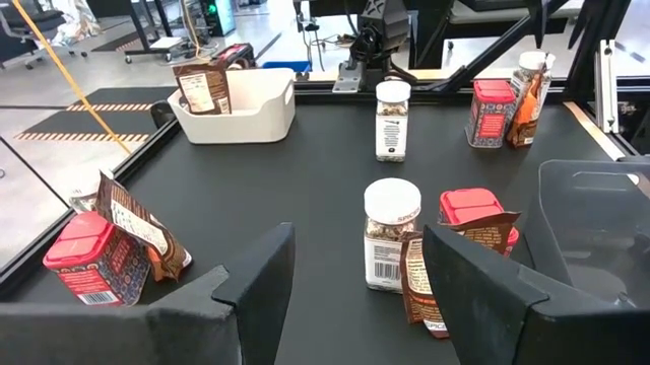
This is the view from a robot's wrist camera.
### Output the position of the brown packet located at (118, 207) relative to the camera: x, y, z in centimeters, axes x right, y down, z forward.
(-19.2, 2.0, 30.0)

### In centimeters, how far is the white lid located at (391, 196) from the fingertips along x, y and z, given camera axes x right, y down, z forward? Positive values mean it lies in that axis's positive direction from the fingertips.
(4.2, -1.1, 15.7)

